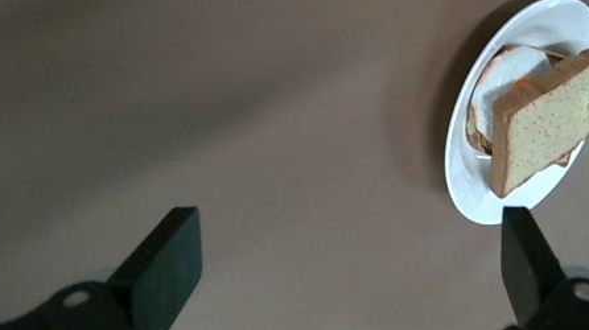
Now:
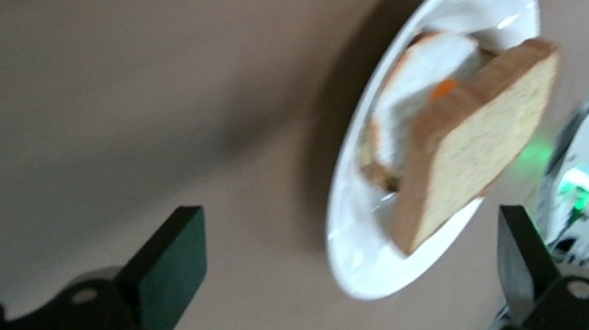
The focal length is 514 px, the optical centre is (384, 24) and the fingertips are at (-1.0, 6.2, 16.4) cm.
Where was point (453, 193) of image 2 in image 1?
[532, 155]
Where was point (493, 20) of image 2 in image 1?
[564, 36]
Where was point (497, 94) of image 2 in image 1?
[554, 87]
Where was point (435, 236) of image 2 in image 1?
[523, 187]
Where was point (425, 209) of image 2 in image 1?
[510, 163]
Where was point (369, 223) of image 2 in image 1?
[476, 173]
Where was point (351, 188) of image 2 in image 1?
[462, 148]
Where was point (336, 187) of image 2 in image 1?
[449, 146]
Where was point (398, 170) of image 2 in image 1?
[490, 138]
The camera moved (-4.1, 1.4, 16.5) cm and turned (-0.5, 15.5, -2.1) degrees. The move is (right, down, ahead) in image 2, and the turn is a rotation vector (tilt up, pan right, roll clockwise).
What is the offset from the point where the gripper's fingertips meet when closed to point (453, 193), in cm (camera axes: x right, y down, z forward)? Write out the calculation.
Match in image 1: (532, 155)
Lens distortion: small
Corrected for the turn = (532, 155) rotated by (0.5, -15.5, 2.1) degrees = (384, 148)
Shift in x = 384 − 453 = -69 px
Pixels from centre = 384 − 384 = 0 px
Depth = (focal length × move right − pixels from centre × move ahead) / shift = (514 × (-4.1) − 0 × 16.5) / (-69) = (-2107.4 − 0) / (-69) = -2107.4 / (-69) = 30.5 cm
Right of the camera = (x − centre x) × depth / focal length = (453 − 384) × 30.5 / 514 = 4.1 cm
Down from the camera = (y − centre y) × depth / focal length = (193 − 24) × 30.5 / 514 = 10.0 cm
From the fingertips = (right, down, depth) − fingertips = (4.1, 10.0, 30.5) − (-1.0, 6.2, 16.4) = (5.1, 3.8, 14.1) cm
If I closed now, would that point be between the fingertips? no
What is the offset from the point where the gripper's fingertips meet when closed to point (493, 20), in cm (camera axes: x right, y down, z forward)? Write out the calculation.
Match in image 1: (564, 36)
Lens distortion: small
Corrected for the turn = (564, 36) rotated by (0.5, -15.5, 2.1) degrees = (418, 35)
Shift in x = 418 − 493 = -75 px
Pixels from centre = 418 − 384 = 34 px
Depth = (focal length × move right − pixels from centre × move ahead) / shift = (514 × (-4.1) − 34 × 16.5) / (-75) = (-2107.4 − 561) / (-75) = -2668.4 / (-75) = 35.6 cm
Right of the camera = (x − centre x) × depth / focal length = (493 − 384) × 35.6 / 514 = 7.5 cm
Down from the camera = (y − centre y) × depth / focal length = (20 − 24) × 35.6 / 514 = -0.3 cm
From the fingertips = (right, down, depth) − fingertips = (7.5, -0.3, 35.6) − (-1.0, 6.2, 16.4) = (8.5, -6.5, 19.2) cm
If I closed now, would that point be between the fingertips? no
